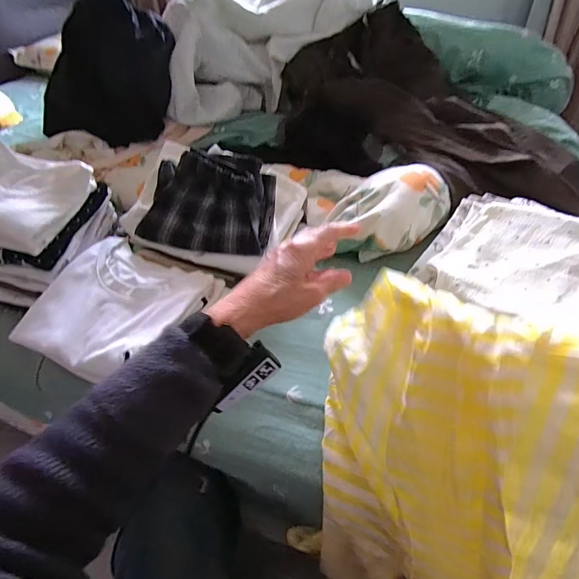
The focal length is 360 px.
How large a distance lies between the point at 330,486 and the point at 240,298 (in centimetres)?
27.6

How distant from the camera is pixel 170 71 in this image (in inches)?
31.06

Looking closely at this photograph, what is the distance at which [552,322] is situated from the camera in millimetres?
477

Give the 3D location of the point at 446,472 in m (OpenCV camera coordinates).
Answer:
(0.145, 0.169, 0.328)

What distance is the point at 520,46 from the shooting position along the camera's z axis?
90.2 centimetres

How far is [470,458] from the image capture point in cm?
31.2

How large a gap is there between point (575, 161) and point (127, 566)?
3.447 feet

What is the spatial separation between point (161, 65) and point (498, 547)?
37.80 inches

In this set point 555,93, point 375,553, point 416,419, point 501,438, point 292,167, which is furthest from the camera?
point 555,93

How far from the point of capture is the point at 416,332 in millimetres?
347

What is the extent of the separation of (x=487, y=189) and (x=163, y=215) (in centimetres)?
60.8

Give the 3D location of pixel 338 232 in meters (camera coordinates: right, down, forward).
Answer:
(0.049, -0.056, 0.351)

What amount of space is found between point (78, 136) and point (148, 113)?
0.160m

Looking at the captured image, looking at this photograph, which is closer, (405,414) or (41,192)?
(405,414)

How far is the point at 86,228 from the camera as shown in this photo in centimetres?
56.4

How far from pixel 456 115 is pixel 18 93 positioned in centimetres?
147.3

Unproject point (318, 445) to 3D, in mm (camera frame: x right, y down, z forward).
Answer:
(36, 192, 440)

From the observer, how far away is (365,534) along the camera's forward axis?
1.386 feet

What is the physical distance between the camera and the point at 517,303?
0.512 meters

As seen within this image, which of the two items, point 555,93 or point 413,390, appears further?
point 555,93

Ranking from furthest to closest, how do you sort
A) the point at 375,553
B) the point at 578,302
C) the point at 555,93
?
the point at 555,93, the point at 578,302, the point at 375,553

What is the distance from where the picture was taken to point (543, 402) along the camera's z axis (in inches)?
11.67
